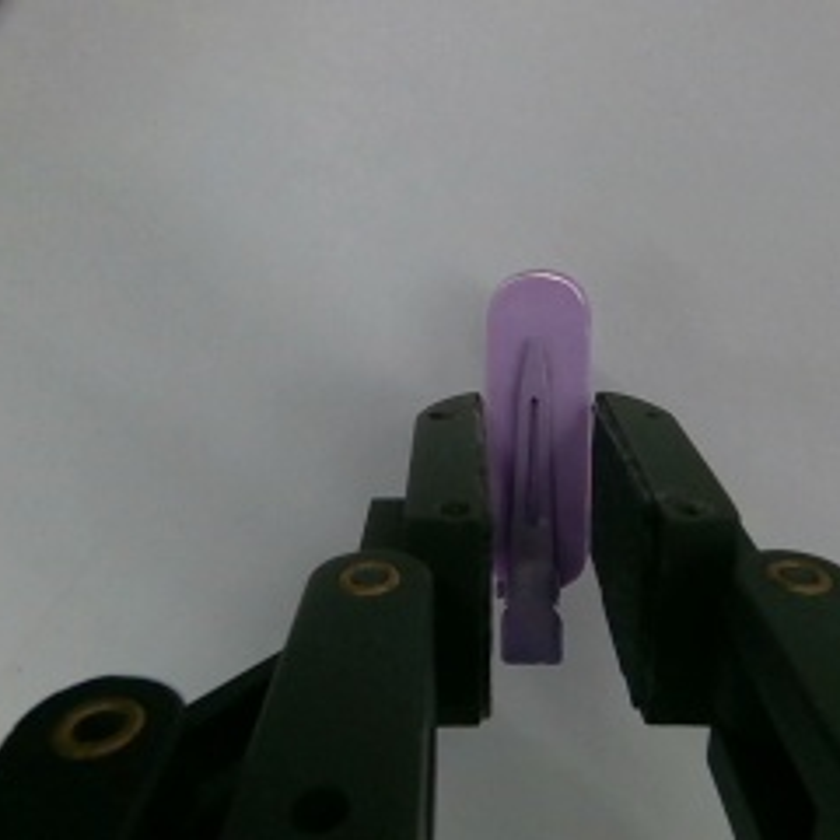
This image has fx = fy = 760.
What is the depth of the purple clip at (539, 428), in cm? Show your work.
Actual size ≈ 4.5 cm
Endpoints: (539, 274), (539, 663)
Size in pixels = 663 − 274 = 389 px
Depth = focal length × actual size / size in pixels = 760 × 4.5 / 389 = 8.8 cm
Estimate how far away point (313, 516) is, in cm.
13.4
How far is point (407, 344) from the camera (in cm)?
13.3
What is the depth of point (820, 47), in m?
0.129
